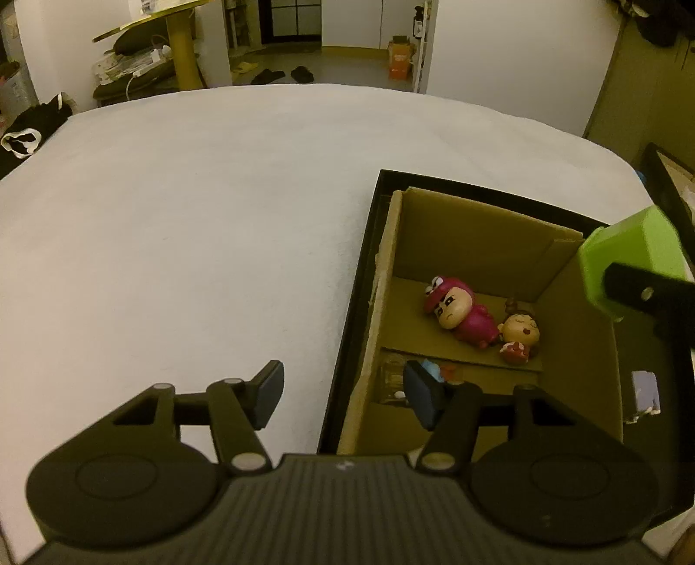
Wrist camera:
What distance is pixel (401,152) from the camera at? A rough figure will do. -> Approximately 41 cm
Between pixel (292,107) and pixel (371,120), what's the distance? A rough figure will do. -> Approximately 15 cm
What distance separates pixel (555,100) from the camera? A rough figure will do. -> Approximately 113 cm
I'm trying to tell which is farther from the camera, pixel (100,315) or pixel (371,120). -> Pixel (371,120)
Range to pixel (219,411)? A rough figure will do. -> Approximately 8 cm
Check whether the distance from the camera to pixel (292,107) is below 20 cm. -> No
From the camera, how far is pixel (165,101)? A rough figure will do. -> Approximately 57 cm
